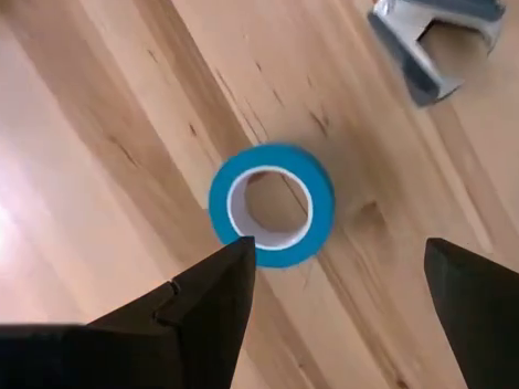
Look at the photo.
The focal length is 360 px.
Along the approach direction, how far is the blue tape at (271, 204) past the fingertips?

9.1 centimetres.

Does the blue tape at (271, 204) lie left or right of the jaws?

Left.

